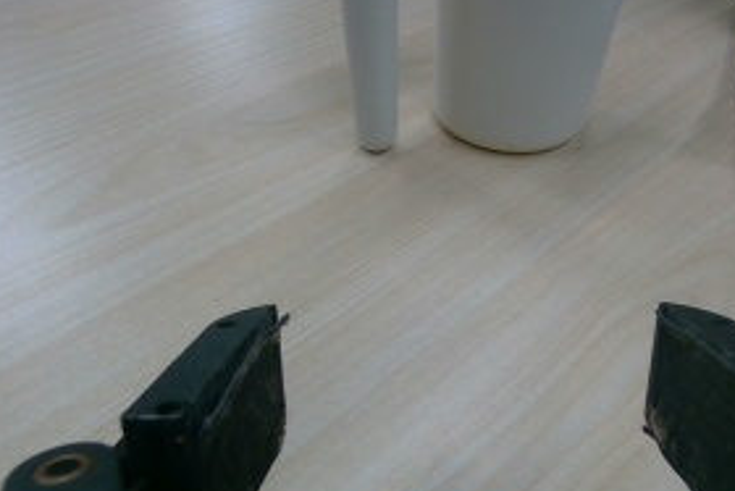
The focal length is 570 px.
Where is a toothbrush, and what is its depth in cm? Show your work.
Pixel: (371, 64)
Edges: (350, 69), (397, 69)
Apparent span = 397 - 350 = 47 px
Real span ≈ 1.8 cm
Distance from the camera = focal length × real span / apparent span = 570 × 1.8 / 47 = 21.8 cm
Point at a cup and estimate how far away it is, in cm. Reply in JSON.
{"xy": [523, 56], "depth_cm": 21.2}
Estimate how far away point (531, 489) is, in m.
0.144
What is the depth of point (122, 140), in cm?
24.5
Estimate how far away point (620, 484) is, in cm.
14.5
